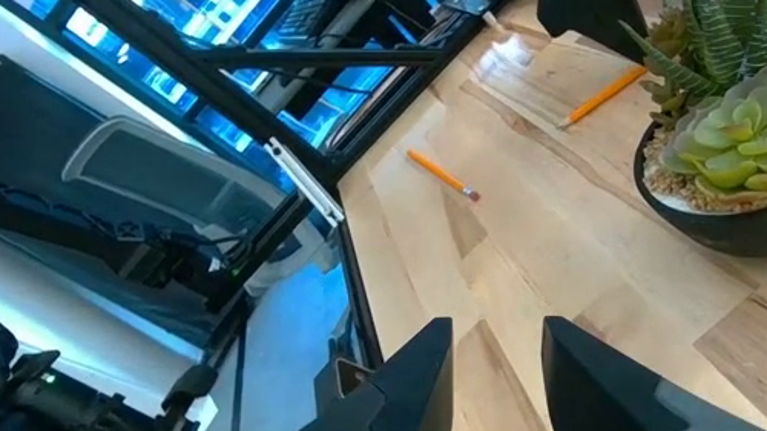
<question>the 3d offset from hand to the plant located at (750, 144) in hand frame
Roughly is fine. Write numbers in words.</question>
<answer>right: ten centimetres, up: three centimetres and forward: ten centimetres</answer>
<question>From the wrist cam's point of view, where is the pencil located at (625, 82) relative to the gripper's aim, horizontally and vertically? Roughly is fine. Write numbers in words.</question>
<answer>right: twelve centimetres and up: four centimetres</answer>
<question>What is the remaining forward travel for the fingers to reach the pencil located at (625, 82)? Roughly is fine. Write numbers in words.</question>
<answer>thirty-two centimetres</answer>
